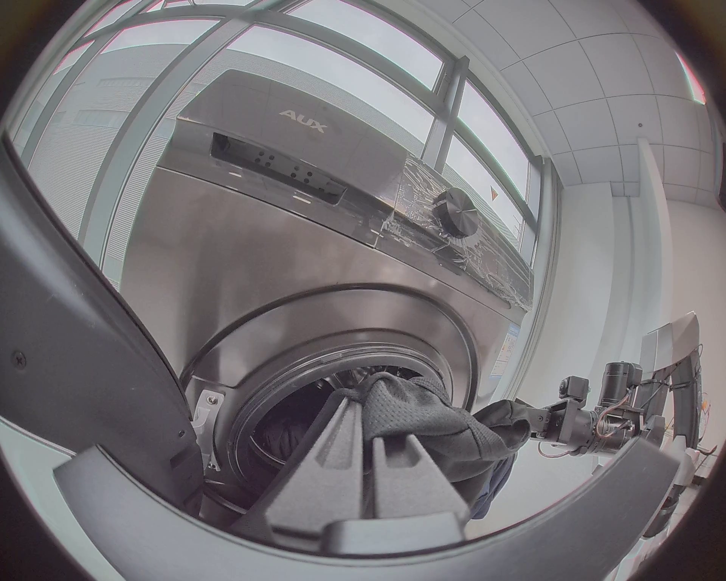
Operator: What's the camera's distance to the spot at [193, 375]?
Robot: Roughly 139 mm.
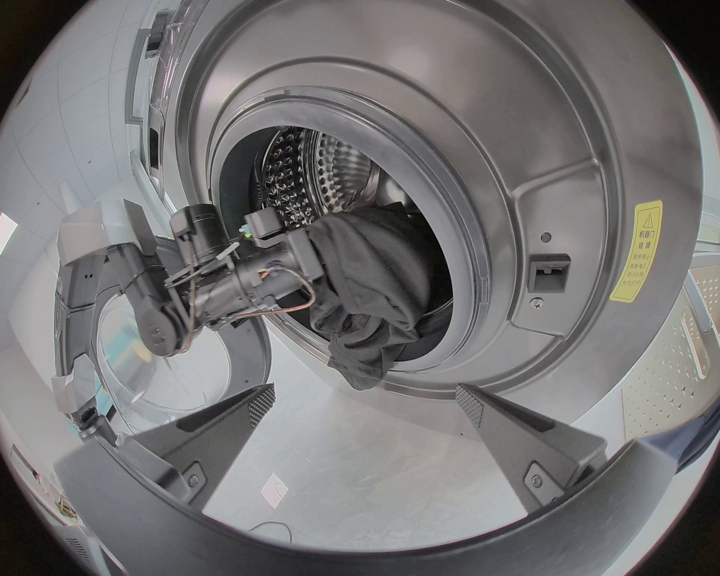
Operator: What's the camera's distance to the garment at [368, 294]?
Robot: Roughly 172 mm.
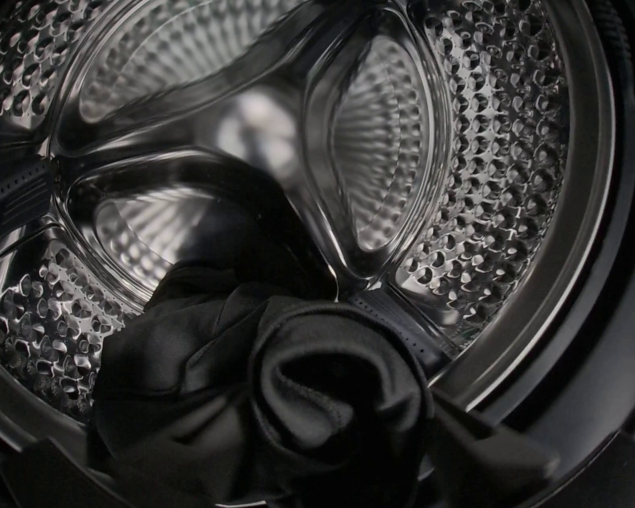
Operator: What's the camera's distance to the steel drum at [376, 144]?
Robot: Roughly 249 mm.
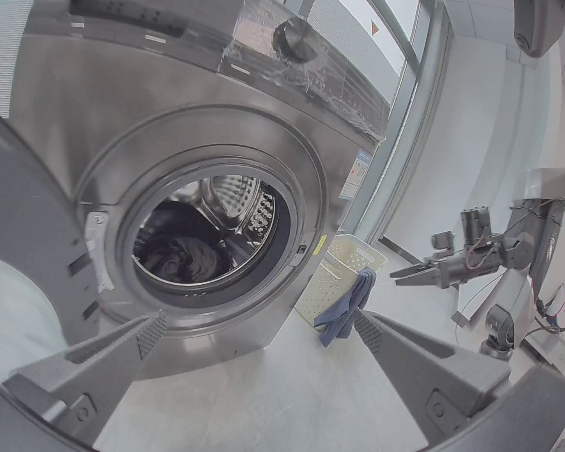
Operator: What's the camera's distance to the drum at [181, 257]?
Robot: Roughly 452 mm.
